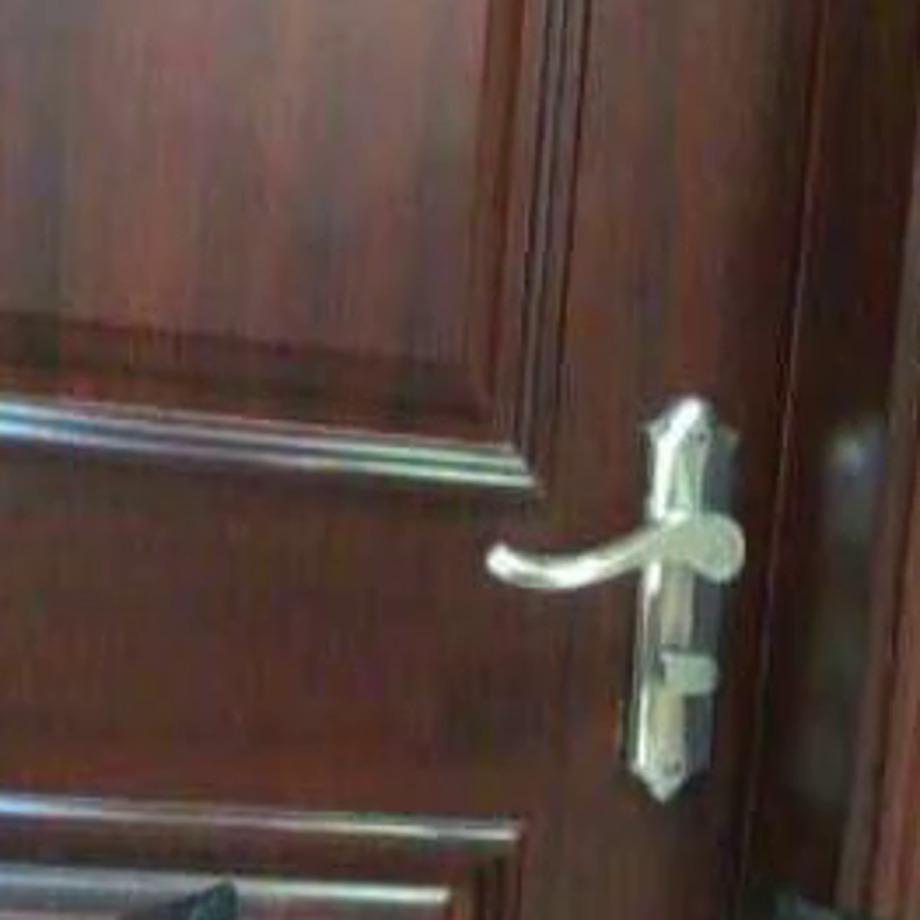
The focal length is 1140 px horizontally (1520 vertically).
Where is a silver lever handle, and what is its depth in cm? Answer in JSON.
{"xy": [697, 540], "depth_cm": 49.7}
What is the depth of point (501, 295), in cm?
52.0
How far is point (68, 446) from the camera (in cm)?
49.9
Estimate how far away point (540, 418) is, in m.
0.53
